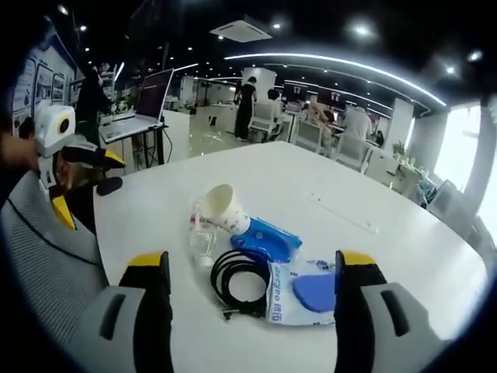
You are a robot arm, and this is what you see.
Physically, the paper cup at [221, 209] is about 0.092 metres in length.
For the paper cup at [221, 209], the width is 0.058 metres.
